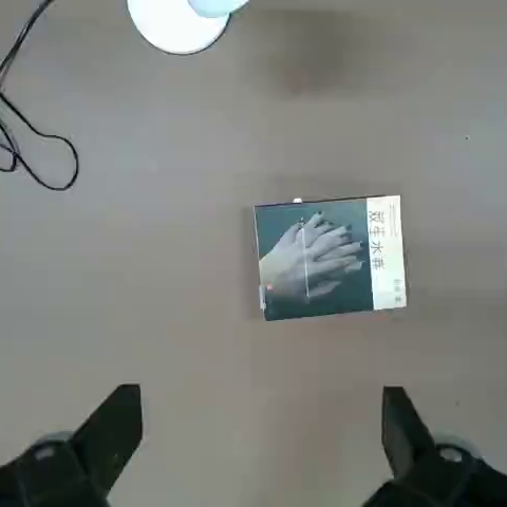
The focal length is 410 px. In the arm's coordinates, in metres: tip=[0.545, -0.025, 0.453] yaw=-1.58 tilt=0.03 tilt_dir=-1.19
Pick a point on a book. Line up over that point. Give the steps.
Book: pixel (330, 254)
Where the gripper would land: (276, 260)
Error right in the image ~ 0.077 m
Error up in the image ~ 0.009 m
Image right, in the arm's axes = (cos(yaw), sin(yaw)) = (cos(-1.58), sin(-1.58)) = (-0.009, -1.000)
Image up, in the arm's axes = (-sin(yaw), cos(yaw)) = (1.000, -0.009)
Move = error right * image right + error up * image up = 0.077 * (-0.009, -1.000) + 0.009 * (1.000, -0.009) = (0.008, -0.077) m
Goal = tip + move = (0.545, -0.025) + (0.008, -0.077) = (0.553, -0.102) m
Distance to move = sqrt(0.008**2 + (-0.077)**2) = 0.077 m
Lined up already (within 0.02 m)? 0.077 >= 0.02, so no
